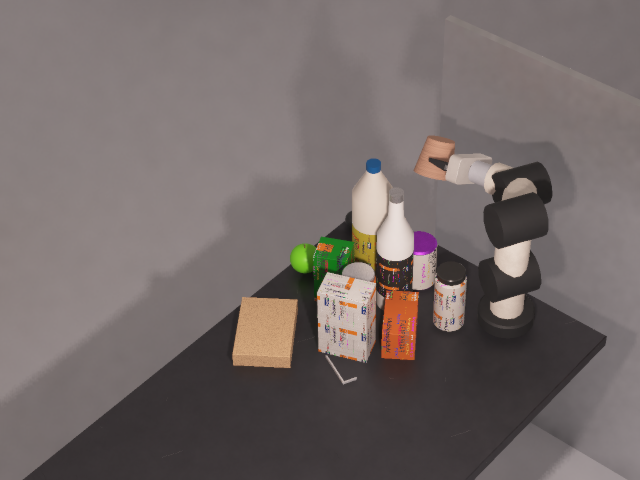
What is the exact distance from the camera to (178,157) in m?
4.781

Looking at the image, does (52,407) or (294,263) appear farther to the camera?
(52,407)

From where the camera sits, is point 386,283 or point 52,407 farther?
point 52,407

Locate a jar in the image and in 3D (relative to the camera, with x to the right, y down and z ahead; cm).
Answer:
(449, 296), at (26.1, 11.4, 305.1)

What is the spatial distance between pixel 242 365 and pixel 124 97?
213.9 cm

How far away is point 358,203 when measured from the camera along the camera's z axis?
3.078 metres

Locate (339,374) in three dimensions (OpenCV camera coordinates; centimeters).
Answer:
(3.9, 27.0, 303.7)

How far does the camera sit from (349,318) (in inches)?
117.92

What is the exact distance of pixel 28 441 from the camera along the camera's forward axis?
3.935 meters

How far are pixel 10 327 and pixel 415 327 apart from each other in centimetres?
160.6

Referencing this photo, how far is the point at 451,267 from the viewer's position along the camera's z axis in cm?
305.5

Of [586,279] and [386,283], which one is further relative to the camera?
[586,279]

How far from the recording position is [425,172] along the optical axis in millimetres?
3238

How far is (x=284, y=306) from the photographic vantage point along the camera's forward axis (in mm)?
3142

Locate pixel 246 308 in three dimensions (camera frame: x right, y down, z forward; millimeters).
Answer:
(-152, 142, 3140)

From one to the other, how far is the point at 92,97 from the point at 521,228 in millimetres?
2435

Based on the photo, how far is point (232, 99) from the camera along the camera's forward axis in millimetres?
4998

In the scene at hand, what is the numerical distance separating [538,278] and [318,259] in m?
0.449
